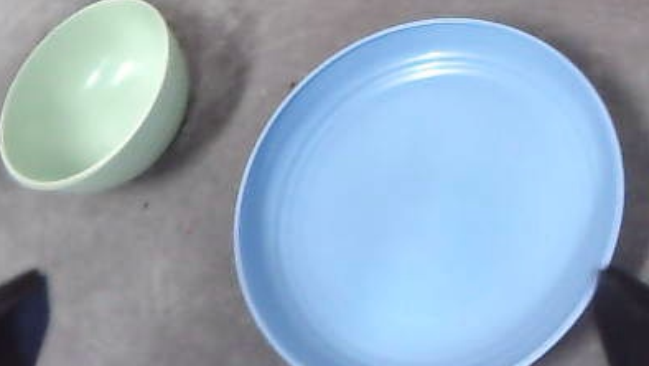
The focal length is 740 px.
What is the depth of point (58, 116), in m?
0.538
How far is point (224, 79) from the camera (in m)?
0.489
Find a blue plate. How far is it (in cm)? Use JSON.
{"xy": [427, 208], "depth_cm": 37.8}
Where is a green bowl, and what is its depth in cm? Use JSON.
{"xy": [96, 93], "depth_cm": 54.4}
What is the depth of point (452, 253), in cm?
36.1
